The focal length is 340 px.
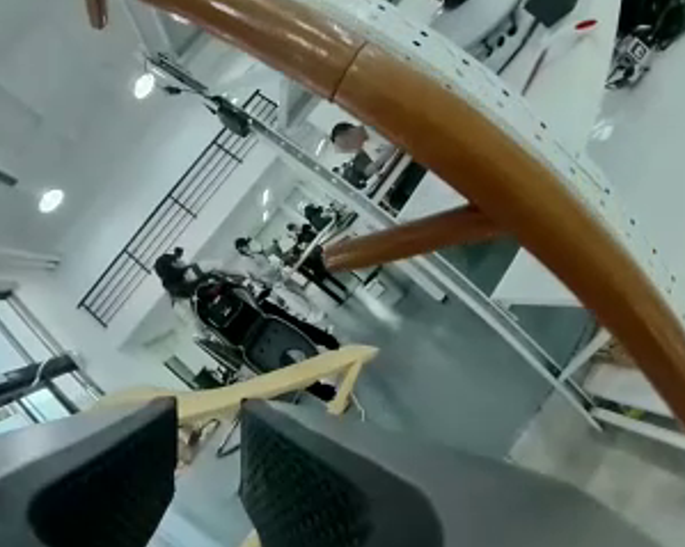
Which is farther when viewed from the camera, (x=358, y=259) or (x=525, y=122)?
(x=525, y=122)

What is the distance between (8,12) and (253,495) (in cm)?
195.1

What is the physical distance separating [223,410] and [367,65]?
0.815 feet

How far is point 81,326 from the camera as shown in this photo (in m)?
5.108

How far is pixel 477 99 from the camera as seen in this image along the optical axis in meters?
0.396

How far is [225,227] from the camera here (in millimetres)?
5653

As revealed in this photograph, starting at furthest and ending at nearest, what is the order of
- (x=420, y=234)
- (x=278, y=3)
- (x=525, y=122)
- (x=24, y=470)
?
(x=525, y=122), (x=420, y=234), (x=278, y=3), (x=24, y=470)

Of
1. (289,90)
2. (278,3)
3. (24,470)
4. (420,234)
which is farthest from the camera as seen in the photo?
(289,90)

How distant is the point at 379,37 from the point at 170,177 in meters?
6.079

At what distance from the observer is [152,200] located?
5.385 meters

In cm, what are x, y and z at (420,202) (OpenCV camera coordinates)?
(20.3, -17.7, 91.8)

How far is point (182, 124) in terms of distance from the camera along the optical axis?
5451mm

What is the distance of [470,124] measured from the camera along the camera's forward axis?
14.0 centimetres

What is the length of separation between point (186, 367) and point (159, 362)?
508 mm

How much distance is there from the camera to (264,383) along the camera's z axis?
0.954 ft

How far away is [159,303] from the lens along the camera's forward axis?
5492 millimetres

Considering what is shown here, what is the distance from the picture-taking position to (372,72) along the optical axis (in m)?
0.133

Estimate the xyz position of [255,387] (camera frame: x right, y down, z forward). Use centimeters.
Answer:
(-6.7, 9.7, 28.1)

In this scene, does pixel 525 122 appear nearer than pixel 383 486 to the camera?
No

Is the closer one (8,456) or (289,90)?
(8,456)

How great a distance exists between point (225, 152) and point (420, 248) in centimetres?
622.3

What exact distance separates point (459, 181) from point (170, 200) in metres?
6.229

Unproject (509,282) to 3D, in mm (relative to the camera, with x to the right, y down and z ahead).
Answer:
(482, 33, 1040)
